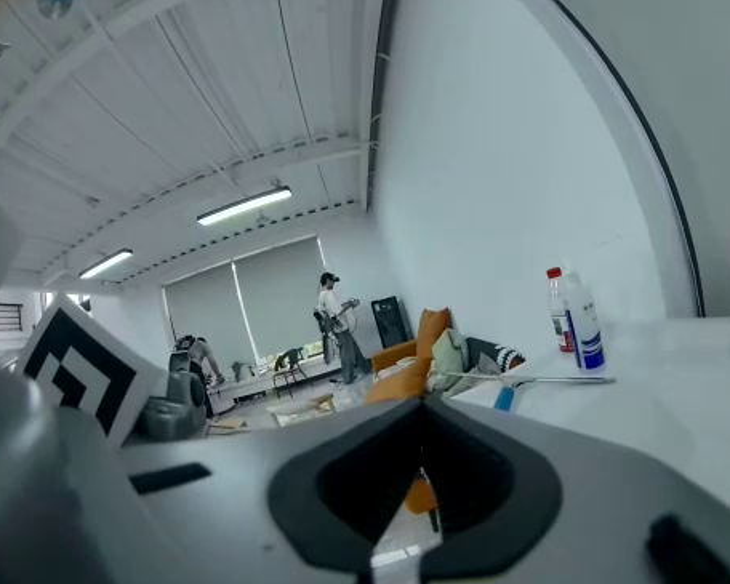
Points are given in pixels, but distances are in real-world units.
d(the point at (312, 127), the point at (565, 207)): 2562 mm
z offset the point at (336, 253) from the point at (312, 127): 1950 mm
the point at (336, 253) ↔ the point at (567, 312) distance: 3994 mm
the point at (296, 242) camera distance: 4305 mm
